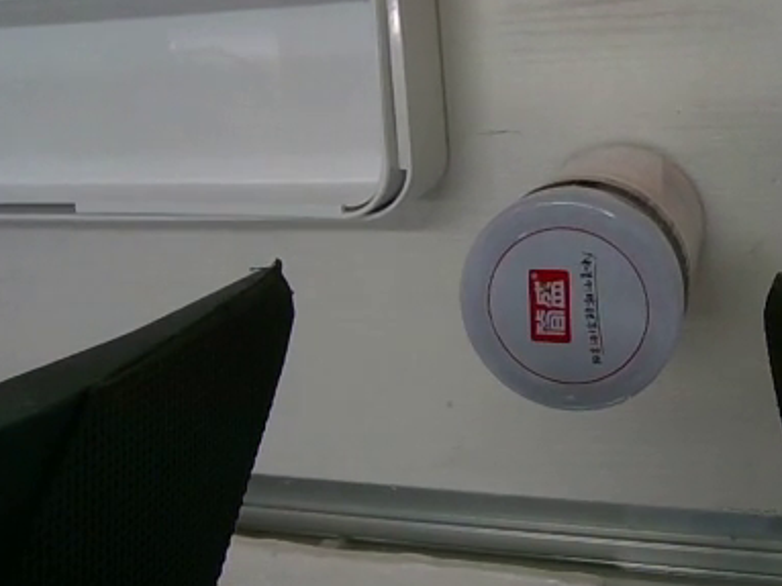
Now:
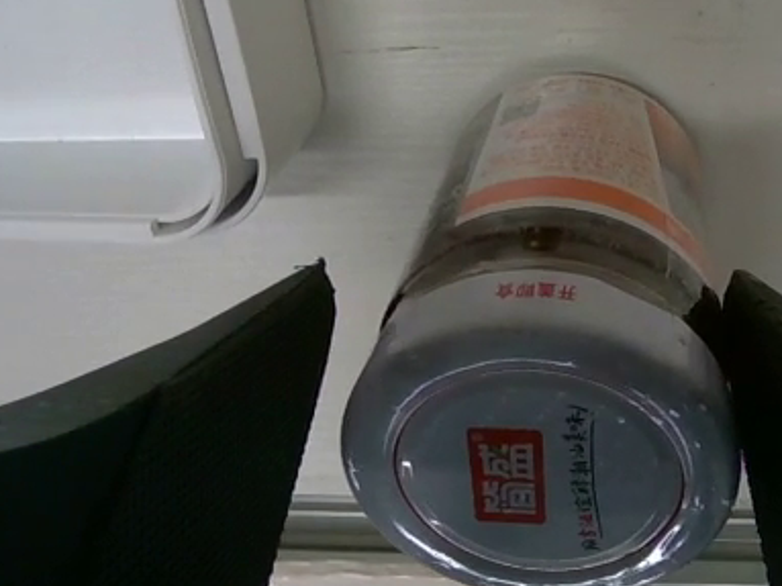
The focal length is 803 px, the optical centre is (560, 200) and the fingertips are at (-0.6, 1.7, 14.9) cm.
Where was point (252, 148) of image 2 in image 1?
[404, 163]
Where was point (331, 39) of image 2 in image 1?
[456, 128]
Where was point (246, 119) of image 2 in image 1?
[403, 145]
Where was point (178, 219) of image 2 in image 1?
[356, 205]
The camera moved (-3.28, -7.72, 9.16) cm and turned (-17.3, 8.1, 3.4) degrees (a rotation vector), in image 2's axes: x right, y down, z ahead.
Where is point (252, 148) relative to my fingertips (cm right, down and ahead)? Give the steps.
In image 1: (404, 163)
Lens distortion: small
Corrected for the turn = (404, 163) rotated by (17.3, -8.1, -3.4) degrees = (257, -84)
Disparity in y = -84 - 148 = -232 px
Pixels from centre = -84 - 200 = -284 px
Depth = (focal length * move down - pixels from centre * move ahead) / disparity = (803 * (-7.72) - (-284) * 9.16) / (-232) = (-6199.16 - (-2601.44)) / (-232) = -3597.72 / (-232) = 15.5 cm
Right of the camera = (x - centre x) * depth / focal length = (252 - 560) * 15.5 / 803 = -5.9 cm
Down from the camera = (y - centre y) * depth / focal length = (148 - 200) * 15.5 / 803 = -1.0 cm
From the fingertips = (right, down, depth) - fingertips = (-5.9, -1.0, 15.5) - (-0.6, 1.7, 14.9) = (-5.3, -2.7, 0.6) cm
Between the fingers? no
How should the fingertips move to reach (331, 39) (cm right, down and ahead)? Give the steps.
In image 1: (456, 128)
Lens distortion: small
Corrected for the turn = (456, 128) rotated by (17.3, -8.1, -3.4) degrees = (312, -127)
Disparity in y = -127 - 39 = -166 px
Pixels from centre = -127 - 200 = -327 px
Depth = (focal length * move down - pixels from centre * move ahead) / disparity = (803 * (-7.72) - (-327) * 9.16) / (-166) = (-6199.16 - (-2995.32)) / (-166) = -3203.84 / (-166) = 19.3 cm
Right of the camera = (x - centre x) * depth / focal length = (331 - 560) * 19.3 / 803 = -5.5 cm
Down from the camera = (y - centre y) * depth / focal length = (39 - 200) * 19.3 / 803 = -3.9 cm
From the fingertips = (right, down, depth) - fingertips = (-5.5, -3.9, 19.3) - (-0.6, 1.7, 14.9) = (-4.9, -5.6, 4.4) cm
Between the fingers? no
